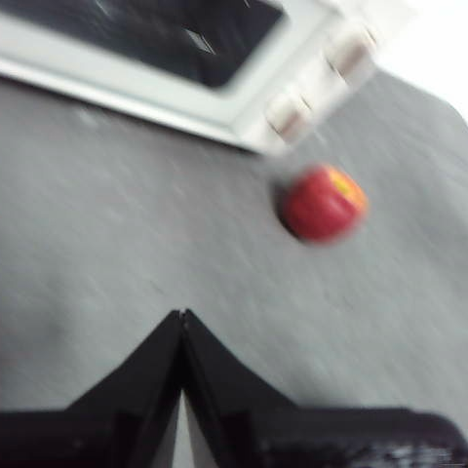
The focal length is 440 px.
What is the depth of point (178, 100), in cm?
39.1
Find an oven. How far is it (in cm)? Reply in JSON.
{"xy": [155, 58], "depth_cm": 35.2}
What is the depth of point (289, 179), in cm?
51.2
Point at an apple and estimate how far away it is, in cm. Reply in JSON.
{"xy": [322, 204], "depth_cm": 41.7}
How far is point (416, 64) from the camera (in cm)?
90.2
